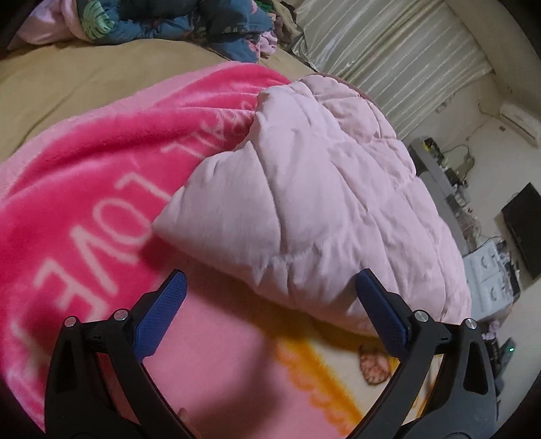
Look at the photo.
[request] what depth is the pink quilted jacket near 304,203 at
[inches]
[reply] around 4.2 inches
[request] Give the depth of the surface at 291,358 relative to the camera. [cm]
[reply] around 13.0 centimeters
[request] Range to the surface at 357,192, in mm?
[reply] around 132 millimeters
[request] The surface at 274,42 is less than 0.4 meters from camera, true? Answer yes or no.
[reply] no
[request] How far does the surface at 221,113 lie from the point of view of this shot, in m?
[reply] around 0.228 meters
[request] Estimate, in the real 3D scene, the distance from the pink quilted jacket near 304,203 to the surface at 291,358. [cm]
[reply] around 11.7 centimeters
